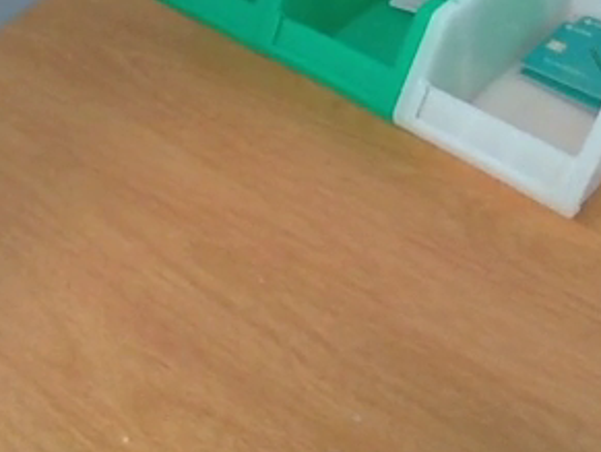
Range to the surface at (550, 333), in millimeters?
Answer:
401 millimeters.
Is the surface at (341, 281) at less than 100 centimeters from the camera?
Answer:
Yes.
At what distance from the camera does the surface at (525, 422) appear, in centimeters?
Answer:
37.4 centimeters.
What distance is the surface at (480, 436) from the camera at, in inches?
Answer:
14.7 inches.
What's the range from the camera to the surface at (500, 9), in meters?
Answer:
0.486 meters.
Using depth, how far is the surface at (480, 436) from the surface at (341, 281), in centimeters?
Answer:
11.2 centimeters.
